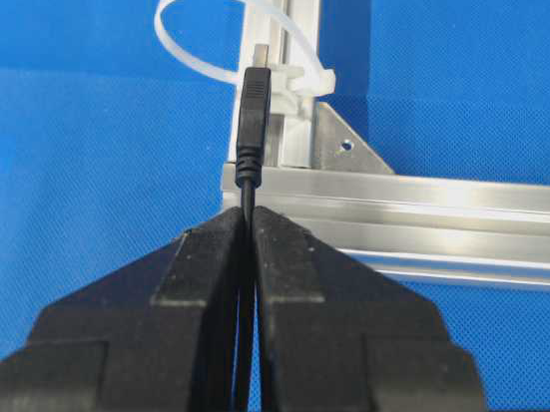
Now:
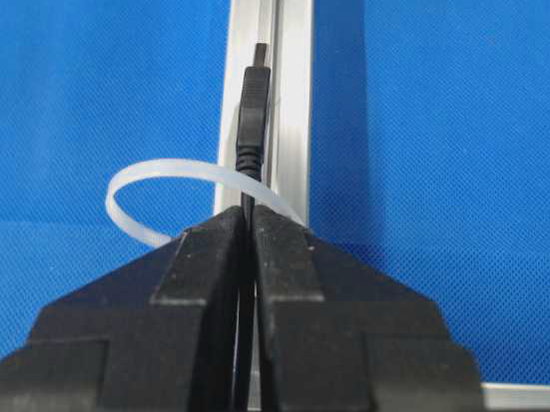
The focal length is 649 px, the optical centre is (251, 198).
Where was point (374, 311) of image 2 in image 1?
on the gripper
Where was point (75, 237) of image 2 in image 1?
[124, 87]
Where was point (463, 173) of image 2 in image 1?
[450, 43]
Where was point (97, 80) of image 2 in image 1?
out of view
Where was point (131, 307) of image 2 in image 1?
on the gripper
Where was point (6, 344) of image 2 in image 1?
[68, 165]
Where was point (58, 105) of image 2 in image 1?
out of view
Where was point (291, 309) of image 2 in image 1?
on the gripper
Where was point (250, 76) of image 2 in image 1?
on the gripper
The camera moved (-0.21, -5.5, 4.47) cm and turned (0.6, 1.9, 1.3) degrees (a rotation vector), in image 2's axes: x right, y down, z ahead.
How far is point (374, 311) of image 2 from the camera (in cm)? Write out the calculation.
In image 1: it moves with the camera, so can't triangulate
Depth ≈ 7.9 cm
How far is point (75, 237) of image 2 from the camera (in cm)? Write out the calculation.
In image 1: (124, 87)
Lens distortion: small
With the camera's turn undone = (124, 87) rotated by (-0.6, -1.9, -1.3) degrees = (99, 96)
Shift in y = 96 − 237 = -141 px
Pixels from centre = 96 − 198 = -102 px
Depth = (focal length × move down − pixels from centre × move ahead) ÷ shift = (649 × (-5.5) − (-102) × 4.47) ÷ (-141) = (-3569.5 − (-455.94)) ÷ (-141) = -3113.56 ÷ (-141) = 22.1 cm
